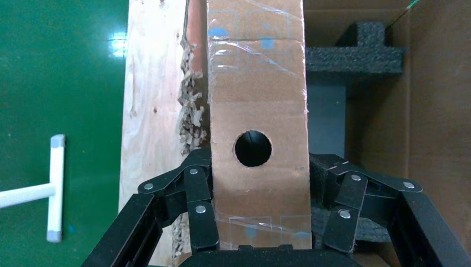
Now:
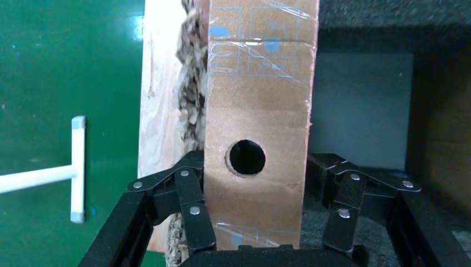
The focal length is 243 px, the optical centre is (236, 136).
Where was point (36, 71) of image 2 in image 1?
[14, 94]
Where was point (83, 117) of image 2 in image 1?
[62, 136]
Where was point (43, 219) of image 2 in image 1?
[15, 238]
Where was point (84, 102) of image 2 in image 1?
[63, 122]
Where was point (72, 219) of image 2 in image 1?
[48, 239]
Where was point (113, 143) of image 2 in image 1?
[92, 160]
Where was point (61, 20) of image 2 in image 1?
[42, 49]
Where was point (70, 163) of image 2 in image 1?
[48, 181]
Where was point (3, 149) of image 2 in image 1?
out of view
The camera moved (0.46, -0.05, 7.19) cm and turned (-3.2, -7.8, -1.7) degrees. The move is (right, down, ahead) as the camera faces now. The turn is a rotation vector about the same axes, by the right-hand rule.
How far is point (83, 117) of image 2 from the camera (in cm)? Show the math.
Match in image 1: (62, 136)
Lens distortion: small
With the camera's turn undone = (62, 136) rotated by (3.2, 7.8, 1.7) degrees = (108, 119)
Parallax in x = 108 - 83 = 25 px
Pixels from centre = 108 - 236 = -128 px
Depth = (focal length × move right - pixels from centre × move ahead) / parallax = (243 × 0.46 - (-128) × 7.19) / 25 = (111.78 - (-920.32)) / 25 = 1032.1 / 25 = 41.3 cm
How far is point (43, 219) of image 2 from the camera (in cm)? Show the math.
Match in image 1: (15, 238)
Lens distortion: small
With the camera's turn undone = (15, 238) rotated by (3.2, 7.8, 1.7) degrees = (70, 208)
Parallax in x = 70 - 43 = 27 px
Pixels from centre = 70 - 236 = -166 px
Depth = (focal length × move right - pixels from centre × move ahead) / parallax = (243 × 0.46 - (-166) × 7.19) / 27 = (111.78 - (-1193.54)) / 27 = 1305.32 / 27 = 48.3 cm
